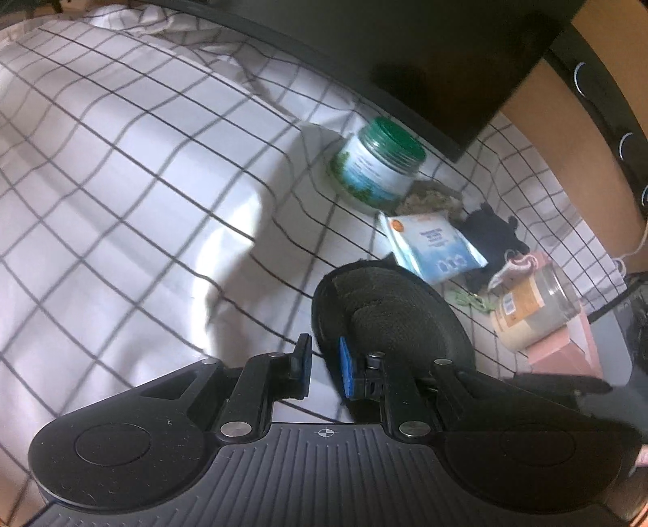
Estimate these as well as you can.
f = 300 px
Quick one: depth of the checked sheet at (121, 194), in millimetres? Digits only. 166
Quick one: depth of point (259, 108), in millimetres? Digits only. 236
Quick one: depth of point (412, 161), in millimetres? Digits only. 269
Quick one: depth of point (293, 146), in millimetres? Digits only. 237
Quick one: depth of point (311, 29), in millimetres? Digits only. 241
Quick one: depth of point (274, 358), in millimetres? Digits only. 96
